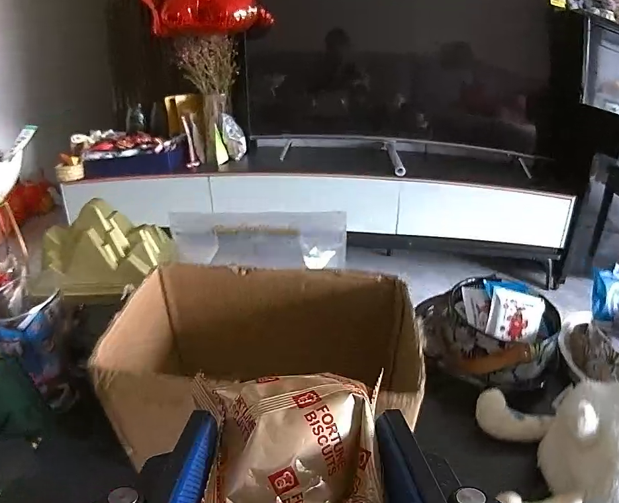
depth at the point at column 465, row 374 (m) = 0.42
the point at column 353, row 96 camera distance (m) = 1.50
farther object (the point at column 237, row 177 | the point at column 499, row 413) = point at column 237, row 177
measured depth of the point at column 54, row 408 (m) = 0.38
